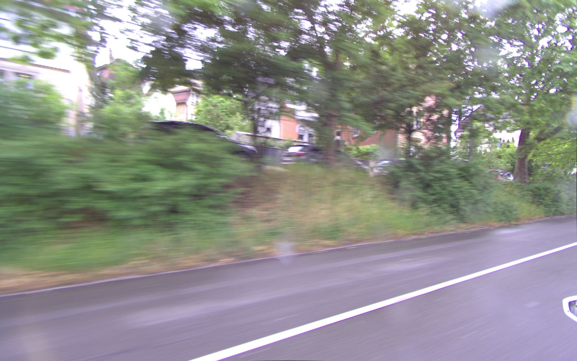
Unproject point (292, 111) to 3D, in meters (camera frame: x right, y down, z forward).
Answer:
(0.05, -1.64, 7.11)

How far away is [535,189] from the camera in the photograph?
16.7m

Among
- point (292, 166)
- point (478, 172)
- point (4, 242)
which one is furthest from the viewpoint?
point (478, 172)

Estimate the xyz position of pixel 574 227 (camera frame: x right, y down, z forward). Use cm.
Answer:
(1035, 158, 1079)

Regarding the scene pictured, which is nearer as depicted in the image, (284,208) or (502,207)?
(284,208)

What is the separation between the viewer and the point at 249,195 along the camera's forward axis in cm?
883

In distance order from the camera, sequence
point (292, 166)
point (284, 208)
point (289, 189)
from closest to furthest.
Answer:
point (284, 208) < point (289, 189) < point (292, 166)

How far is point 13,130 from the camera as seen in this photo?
18.5 ft

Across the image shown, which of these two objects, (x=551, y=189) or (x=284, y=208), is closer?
(x=284, y=208)

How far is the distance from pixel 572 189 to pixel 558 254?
15.9 metres

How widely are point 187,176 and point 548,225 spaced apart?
1390 centimetres

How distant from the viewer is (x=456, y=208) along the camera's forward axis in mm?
11670

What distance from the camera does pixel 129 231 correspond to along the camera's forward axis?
19.2 feet

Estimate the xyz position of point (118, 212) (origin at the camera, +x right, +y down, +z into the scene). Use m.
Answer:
(-3.21, 0.54, 5.51)

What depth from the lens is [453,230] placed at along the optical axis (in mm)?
10634

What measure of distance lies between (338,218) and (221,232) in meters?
3.42

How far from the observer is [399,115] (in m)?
12.1

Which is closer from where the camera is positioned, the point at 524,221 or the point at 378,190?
the point at 378,190

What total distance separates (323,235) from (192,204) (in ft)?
11.2

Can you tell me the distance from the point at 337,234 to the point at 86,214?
19.3 feet

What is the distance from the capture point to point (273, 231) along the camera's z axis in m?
7.29

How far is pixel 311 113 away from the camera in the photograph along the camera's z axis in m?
8.44

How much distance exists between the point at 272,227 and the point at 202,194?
185cm
